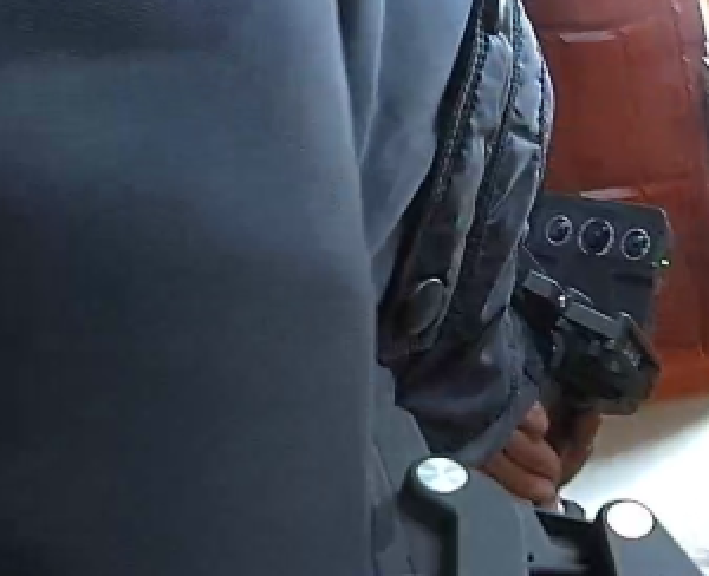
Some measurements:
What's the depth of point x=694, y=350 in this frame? 143.9cm
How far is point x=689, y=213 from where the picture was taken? 135.3cm
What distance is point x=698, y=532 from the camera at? 163.3cm
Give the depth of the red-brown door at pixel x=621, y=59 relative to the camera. 132.0cm
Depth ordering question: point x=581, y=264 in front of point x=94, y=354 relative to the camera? nope
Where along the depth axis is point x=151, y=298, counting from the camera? 5.9cm
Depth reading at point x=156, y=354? 6.0cm
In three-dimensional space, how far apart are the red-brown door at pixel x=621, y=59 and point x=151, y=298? 150.2cm
